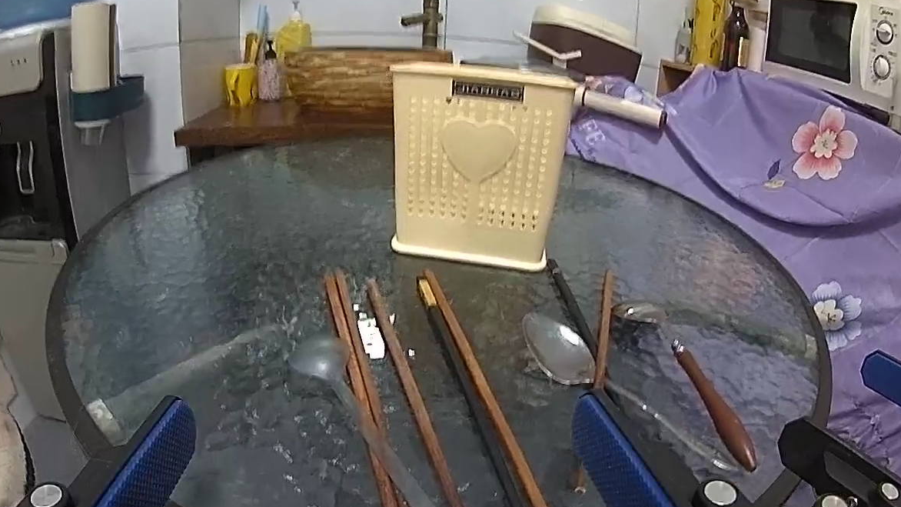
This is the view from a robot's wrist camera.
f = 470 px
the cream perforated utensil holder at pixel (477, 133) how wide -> About 0.128 m.
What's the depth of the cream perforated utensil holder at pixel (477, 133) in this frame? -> About 0.338 m.
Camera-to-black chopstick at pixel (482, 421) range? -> About 0.227 m.
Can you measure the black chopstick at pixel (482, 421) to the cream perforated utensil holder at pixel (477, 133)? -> About 0.209 m.
